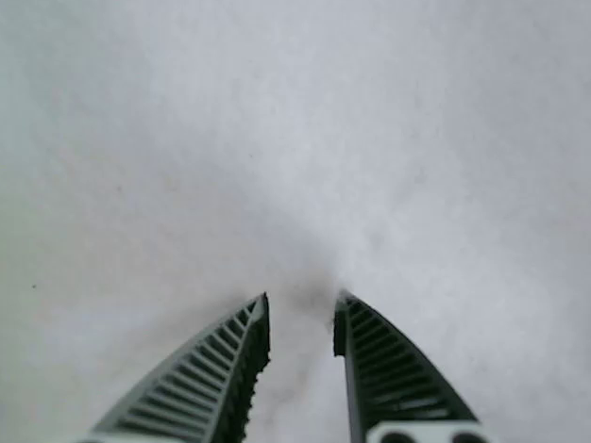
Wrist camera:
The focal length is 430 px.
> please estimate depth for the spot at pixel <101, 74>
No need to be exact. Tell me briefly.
The z-distance from the camera to the spot at pixel <101, 74> is 141mm.
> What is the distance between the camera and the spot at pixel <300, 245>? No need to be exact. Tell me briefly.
The distance between the lens and the spot at pixel <300, 245> is 150mm.
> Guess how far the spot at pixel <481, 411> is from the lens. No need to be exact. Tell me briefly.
Seen from the camera, the spot at pixel <481, 411> lies at a depth of 159mm.
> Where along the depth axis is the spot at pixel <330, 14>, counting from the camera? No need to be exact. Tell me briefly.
Relative to the camera, the spot at pixel <330, 14> sits at a depth of 137mm.
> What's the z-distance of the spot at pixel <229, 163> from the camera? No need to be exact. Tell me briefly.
The z-distance from the camera to the spot at pixel <229, 163> is 146mm.
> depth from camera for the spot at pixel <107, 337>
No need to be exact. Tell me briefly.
From the lens, the spot at pixel <107, 337> is about 153mm away.
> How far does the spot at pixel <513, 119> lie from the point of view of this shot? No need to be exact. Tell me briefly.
From the viewpoint of this photo, the spot at pixel <513, 119> is 144mm away.
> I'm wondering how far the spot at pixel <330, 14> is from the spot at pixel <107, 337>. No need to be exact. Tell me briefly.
The estimated distance from the spot at pixel <330, 14> to the spot at pixel <107, 337> is 135mm.
